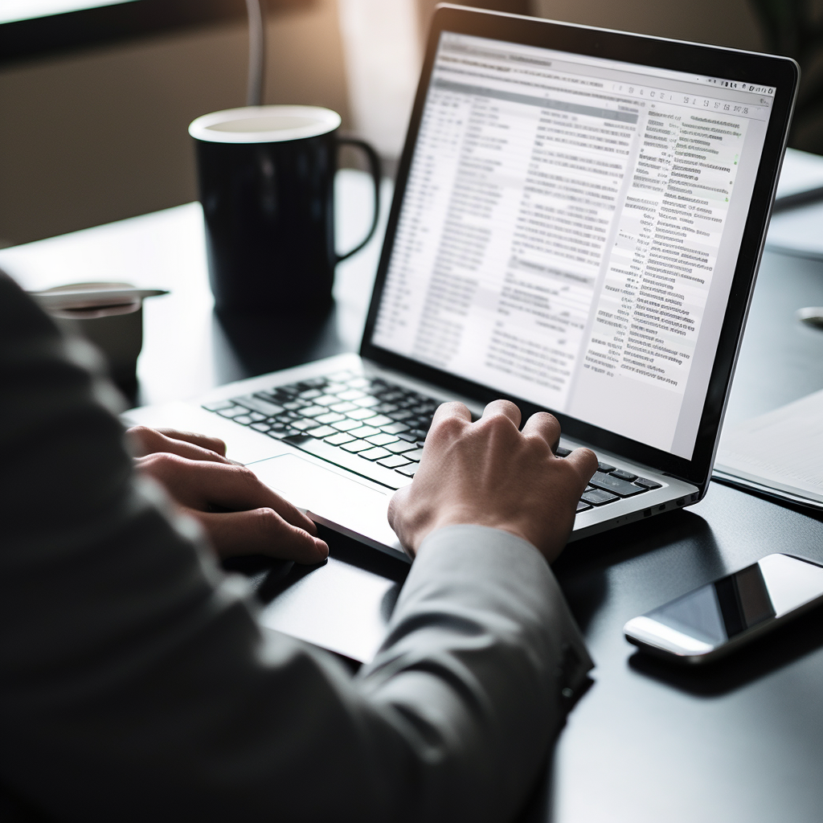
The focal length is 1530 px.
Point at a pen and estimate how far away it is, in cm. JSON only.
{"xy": [92, 296], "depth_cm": 80.8}
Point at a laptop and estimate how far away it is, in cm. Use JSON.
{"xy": [541, 272], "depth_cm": 72.9}
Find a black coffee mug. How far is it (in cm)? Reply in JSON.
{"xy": [272, 206], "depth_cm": 87.1}
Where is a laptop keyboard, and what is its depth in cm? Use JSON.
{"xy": [374, 431], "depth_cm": 72.3}
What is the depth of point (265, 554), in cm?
62.9
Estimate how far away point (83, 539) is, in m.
0.46
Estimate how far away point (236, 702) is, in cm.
46.5
